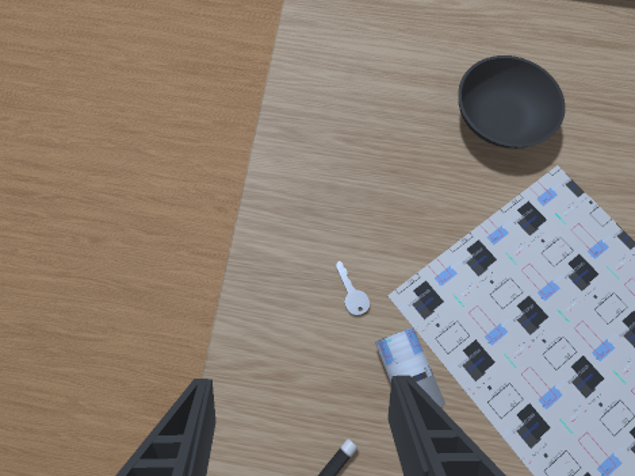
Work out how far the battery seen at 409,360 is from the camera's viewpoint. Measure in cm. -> From the viewpoint of this photo, the battery seen at 409,360 is 35.4 centimetres away.
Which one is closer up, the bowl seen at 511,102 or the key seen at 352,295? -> Depth-wise, of the bowl seen at 511,102 and the key seen at 352,295, the nearer is the key.
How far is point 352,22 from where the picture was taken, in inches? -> The camera sees point 352,22 at a depth of 19.3 inches.
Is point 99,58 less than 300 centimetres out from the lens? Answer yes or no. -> yes
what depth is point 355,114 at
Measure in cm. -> The range from the camera to point 355,114 is 45.7 centimetres.
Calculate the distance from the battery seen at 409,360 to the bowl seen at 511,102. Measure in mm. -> Taking depth into account, the battery seen at 409,360 and the bowl seen at 511,102 are 279 millimetres apart.
